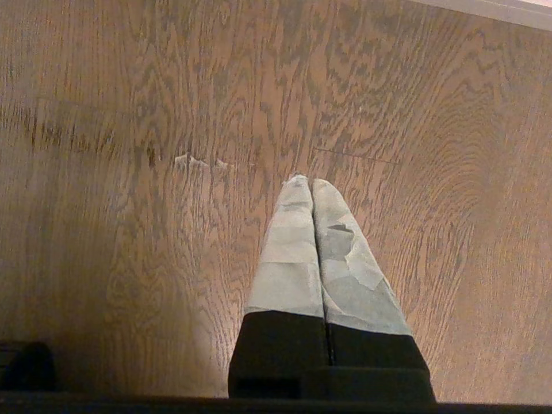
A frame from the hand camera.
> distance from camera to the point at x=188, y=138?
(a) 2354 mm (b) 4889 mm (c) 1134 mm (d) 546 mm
(d) 546 mm
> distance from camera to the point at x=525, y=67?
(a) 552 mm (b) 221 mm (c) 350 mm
(a) 552 mm
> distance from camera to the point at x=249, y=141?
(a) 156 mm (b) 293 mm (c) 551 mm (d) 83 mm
(c) 551 mm
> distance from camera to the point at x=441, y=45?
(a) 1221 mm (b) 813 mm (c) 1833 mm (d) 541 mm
(d) 541 mm
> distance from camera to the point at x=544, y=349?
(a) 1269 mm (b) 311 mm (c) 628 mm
(c) 628 mm
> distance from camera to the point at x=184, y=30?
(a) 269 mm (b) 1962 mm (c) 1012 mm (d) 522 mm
(d) 522 mm
